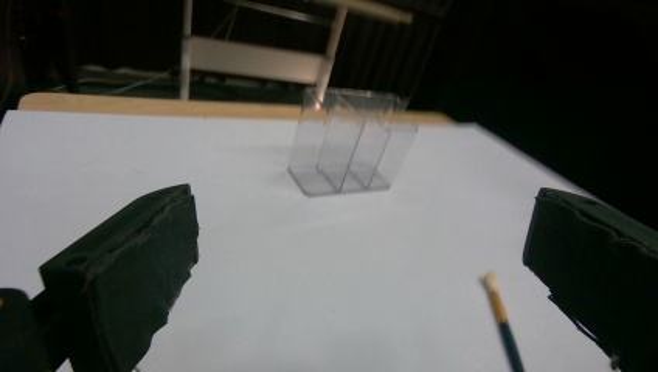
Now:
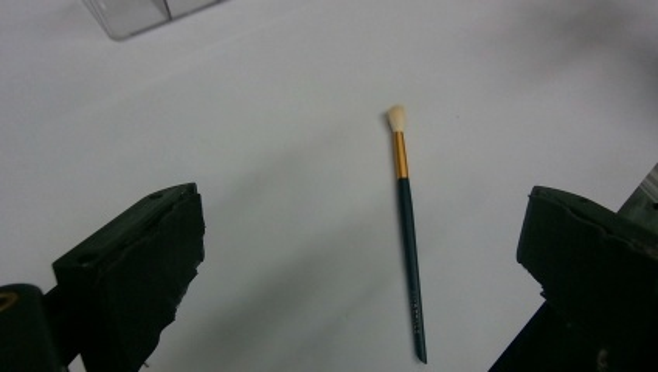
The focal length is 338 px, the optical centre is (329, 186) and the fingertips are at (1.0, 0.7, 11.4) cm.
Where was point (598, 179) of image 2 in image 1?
out of view
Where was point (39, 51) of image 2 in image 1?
[262, 191]
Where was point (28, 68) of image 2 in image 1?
[255, 198]
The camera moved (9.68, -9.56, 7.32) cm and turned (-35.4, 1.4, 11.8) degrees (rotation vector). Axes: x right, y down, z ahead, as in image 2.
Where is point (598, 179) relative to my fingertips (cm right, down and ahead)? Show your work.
Match in image 1: out of view, so can't triangulate
Depth: about 25.8 cm
Right of the camera: about 20.8 cm
Down from the camera: about -0.6 cm
From the fingertips = (right, down, depth) - fingertips = (20.8, -0.6, 25.8) - (1.0, 0.7, 11.4) = (19.8, -1.3, 14.4) cm
Is that point where the fingertips would close? no
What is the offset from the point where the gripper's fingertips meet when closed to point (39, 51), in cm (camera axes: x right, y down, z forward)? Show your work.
Match in image 1: (262, 191)
Lens distortion: small
With the camera's turn undone = (262, 191) rotated by (35.4, -1.4, -11.8) degrees = (217, -26)
Shift in x = 217 - 39 = 178 px
Pixels from centre = 217 - 329 = -112 px
Depth = (focal length * move right - pixels from centre * move ahead) / shift = (338 * 9.68 - (-112) * 7.32) / 178 = (3271.84 - (-819.84)) / 178 = 4091.68 / 178 = 23.0 cm
Right of the camera: about -19.9 cm
Down from the camera: about -9.3 cm
From the fingertips = (right, down, depth) - fingertips = (-19.9, -9.3, 23.0) - (1.0, 0.7, 11.4) = (-20.9, -10.0, 11.6) cm
Is that point where the fingertips would close? no
